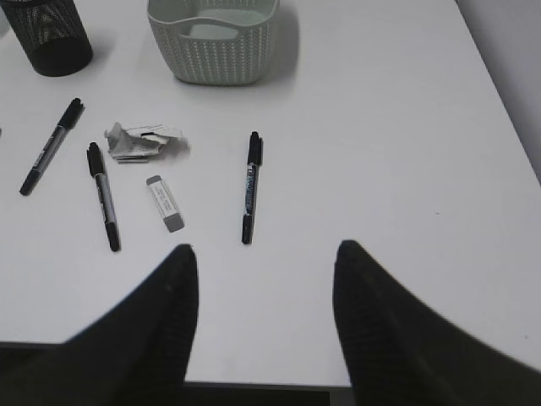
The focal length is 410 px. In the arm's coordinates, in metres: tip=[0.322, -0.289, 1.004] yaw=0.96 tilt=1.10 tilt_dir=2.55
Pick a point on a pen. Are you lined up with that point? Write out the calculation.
Pen: pixel (250, 185)
Going straight down, the gripper lands: below the picture
Error right in the picture ≈ -0.020 m
Error up in the picture ≈ 0.202 m
Picture right, in the arm's axes = (cos(yaw), sin(yaw)) = (cos(0.96), sin(0.96)) = (0.574, 0.819)
Picture up, in the arm's axes = (-sin(yaw), cos(yaw)) = (-0.819, 0.574)
Move = error right × picture right + error up × picture up = -0.020 × (0.574, 0.819) + 0.202 × (-0.819, 0.574) = (-0.177, 0.100) m
Goal = tip + move = (0.322, -0.289) + (-0.177, 0.100) = (0.145, -0.189) m
Distance to move = √((-0.177)² + 0.100²) = 0.203 m
Lined up (within 0.02 m)? 0.203 ≥ 0.02, so no
